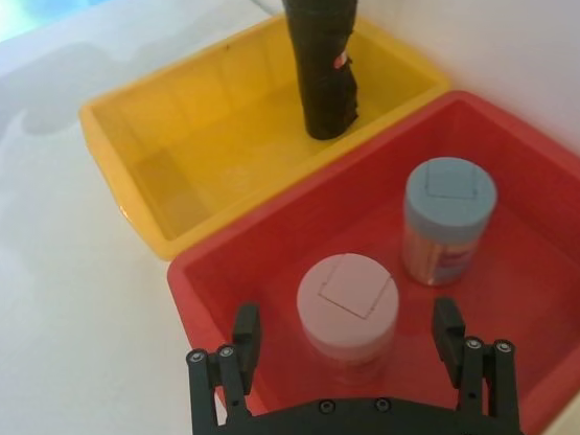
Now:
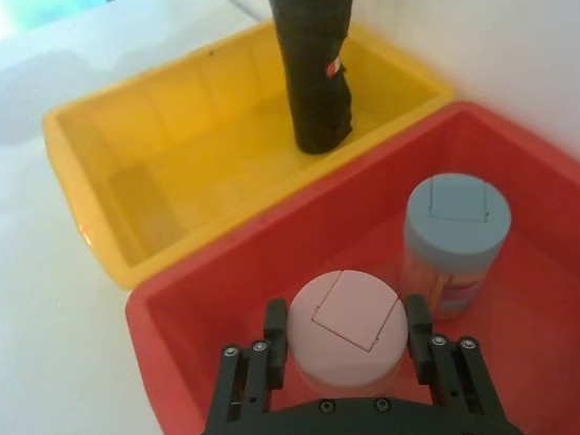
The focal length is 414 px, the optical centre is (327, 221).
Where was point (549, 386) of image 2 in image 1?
[531, 341]
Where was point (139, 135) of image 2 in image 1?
[162, 124]
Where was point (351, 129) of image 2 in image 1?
[357, 116]
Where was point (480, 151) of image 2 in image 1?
[473, 135]
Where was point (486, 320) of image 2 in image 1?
[478, 286]
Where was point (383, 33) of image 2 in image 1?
[385, 26]
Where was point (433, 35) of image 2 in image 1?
[431, 28]
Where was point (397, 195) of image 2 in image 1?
[399, 176]
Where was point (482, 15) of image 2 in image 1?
[475, 11]
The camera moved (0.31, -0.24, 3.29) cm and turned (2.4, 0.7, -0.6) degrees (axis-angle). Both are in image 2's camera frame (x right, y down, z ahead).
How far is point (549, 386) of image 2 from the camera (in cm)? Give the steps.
Match in image 1: (531, 341)
Lens distortion: small
Corrected for the turn = (531, 341) rotated by (-2.4, -0.7, 0.6) degrees = (526, 361)
Shift in y = 361 - 386 = -25 px
Pixels from centre = 361 - 221 = 140 px
Depth = (focal length * move down - pixels from centre * move ahead) / shift = (414 * (-0.24) - 140 * 3.29) / (-25) = (-99.36 - 460.6) / (-25) = -559.96 / (-25) = 22.4 cm
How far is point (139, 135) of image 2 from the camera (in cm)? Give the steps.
Match in image 1: (162, 124)
Lens distortion: small
Corrected for the turn = (162, 124) rotated by (-2.4, -0.7, 0.6) degrees = (159, 140)
Shift in x = 159 - 139 = 20 px
Pixels from centre = 159 - 327 = -168 px
Depth = (focal length * move right - pixels from centre * move ahead) / shift = (414 * 0.31 - (-168) * 3.29) / 20 = (128.34 - (-552.72)) / 20 = 681.06 / 20 = 34.1 cm
